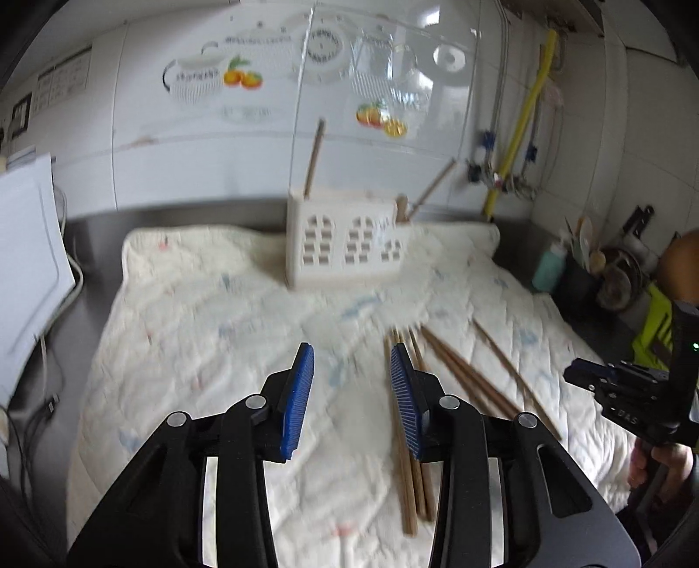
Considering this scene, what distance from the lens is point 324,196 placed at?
0.36 m

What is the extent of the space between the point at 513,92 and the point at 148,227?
798 mm

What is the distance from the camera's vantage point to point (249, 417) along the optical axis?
0.217 feet

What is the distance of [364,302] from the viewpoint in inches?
15.67

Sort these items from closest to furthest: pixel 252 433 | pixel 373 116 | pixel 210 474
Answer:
pixel 252 433 → pixel 210 474 → pixel 373 116

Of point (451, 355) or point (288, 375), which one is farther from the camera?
point (451, 355)

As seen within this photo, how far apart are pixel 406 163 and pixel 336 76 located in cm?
20.8

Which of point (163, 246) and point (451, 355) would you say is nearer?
point (451, 355)

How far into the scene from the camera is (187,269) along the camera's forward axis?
384 mm

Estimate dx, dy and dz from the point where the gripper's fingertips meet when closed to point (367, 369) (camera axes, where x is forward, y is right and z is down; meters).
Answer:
(0.158, 0.017, 0.062)

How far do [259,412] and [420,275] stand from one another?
45.8 cm

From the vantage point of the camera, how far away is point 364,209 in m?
0.36

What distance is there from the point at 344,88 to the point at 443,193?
0.967 ft

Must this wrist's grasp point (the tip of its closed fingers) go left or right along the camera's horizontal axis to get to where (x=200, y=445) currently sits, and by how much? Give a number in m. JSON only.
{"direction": "left", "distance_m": 0.044}

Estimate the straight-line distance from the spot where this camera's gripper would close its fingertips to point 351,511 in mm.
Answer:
145

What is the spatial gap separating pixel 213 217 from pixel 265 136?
15.6cm

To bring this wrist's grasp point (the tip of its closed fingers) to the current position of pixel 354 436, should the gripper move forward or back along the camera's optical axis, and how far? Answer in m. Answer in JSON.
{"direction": "forward", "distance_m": 0.085}

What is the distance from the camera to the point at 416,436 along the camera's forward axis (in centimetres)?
6.8

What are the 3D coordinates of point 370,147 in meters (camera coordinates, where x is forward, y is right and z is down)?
(0.428, 0.031, -0.237)

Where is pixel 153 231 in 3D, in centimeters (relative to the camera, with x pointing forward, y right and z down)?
(34.7, -32.6, -8.3)

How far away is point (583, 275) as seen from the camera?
0.43 m

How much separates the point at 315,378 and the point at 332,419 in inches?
2.06

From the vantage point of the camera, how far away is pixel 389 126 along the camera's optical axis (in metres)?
0.41

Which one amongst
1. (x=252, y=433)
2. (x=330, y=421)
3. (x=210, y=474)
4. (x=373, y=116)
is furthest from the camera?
(x=373, y=116)

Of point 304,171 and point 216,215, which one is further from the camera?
point 304,171

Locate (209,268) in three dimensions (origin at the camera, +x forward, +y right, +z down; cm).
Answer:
(39.9, -23.5, -2.3)

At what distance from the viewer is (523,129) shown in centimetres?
42.3
